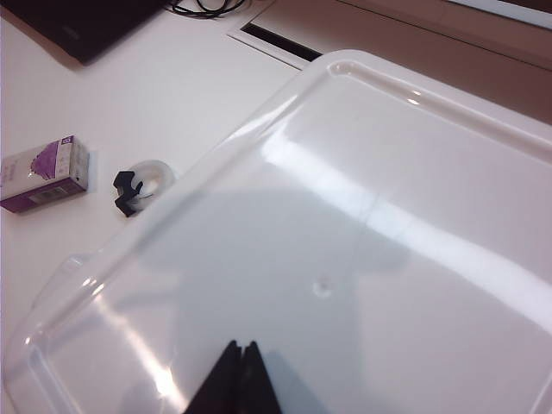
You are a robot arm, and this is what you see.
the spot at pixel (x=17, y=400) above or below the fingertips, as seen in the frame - below
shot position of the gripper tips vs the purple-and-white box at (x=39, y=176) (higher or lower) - lower
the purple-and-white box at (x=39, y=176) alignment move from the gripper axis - left: 219mm, down: 85mm
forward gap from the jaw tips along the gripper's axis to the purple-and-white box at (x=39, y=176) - 257mm
